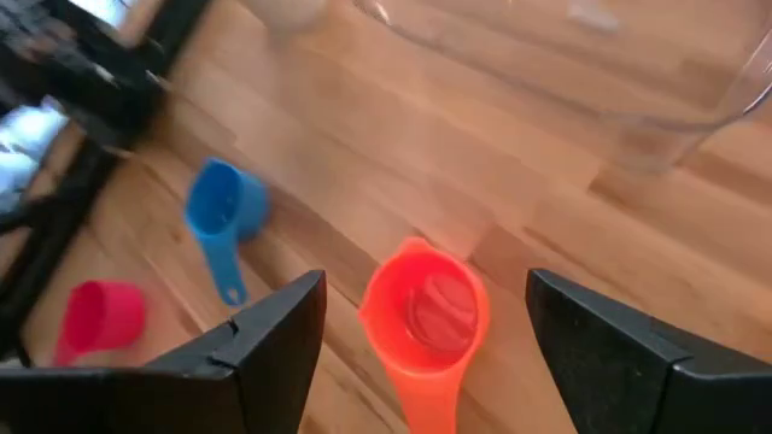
- the red measuring cup at <425, 312> height off gripper centerline, wrist view: Down: 13 cm
- the blue cup at <212, 206> left or right of hand: Left
- TCP to the red measuring cup at <425, 312> along tool axis: 17 cm
